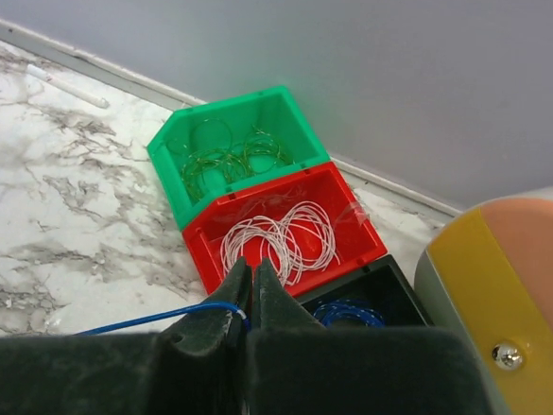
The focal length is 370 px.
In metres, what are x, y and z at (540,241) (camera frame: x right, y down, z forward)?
(0.184, 0.024, 0.256)

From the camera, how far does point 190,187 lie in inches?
17.92

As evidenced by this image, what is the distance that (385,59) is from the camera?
1.277 feet

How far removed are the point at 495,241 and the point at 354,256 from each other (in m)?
0.153

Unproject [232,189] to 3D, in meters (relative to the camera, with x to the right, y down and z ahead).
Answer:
(-0.046, -0.018, 0.383)

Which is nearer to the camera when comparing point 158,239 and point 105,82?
point 158,239

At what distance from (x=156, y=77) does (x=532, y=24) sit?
0.450m

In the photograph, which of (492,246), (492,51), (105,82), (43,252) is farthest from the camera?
(105,82)

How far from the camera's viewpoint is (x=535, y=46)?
32.8cm

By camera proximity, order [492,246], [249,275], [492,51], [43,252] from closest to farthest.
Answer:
1. [249,275]
2. [492,246]
3. [492,51]
4. [43,252]

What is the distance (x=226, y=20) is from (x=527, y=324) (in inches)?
16.29

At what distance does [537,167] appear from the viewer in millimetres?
425

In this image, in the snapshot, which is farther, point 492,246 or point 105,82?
point 105,82

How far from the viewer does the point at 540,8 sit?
1.000 ft

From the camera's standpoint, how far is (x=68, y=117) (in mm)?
486

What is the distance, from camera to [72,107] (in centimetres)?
49.5

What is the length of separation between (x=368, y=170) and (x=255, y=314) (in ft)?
1.525

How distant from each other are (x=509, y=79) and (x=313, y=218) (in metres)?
0.249

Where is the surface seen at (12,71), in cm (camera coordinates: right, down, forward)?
(-36.5, -18.8, 50.7)

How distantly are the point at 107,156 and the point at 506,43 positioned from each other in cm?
44.9

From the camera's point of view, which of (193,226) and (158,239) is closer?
(193,226)

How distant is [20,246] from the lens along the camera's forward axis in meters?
0.396

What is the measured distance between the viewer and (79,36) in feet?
1.743
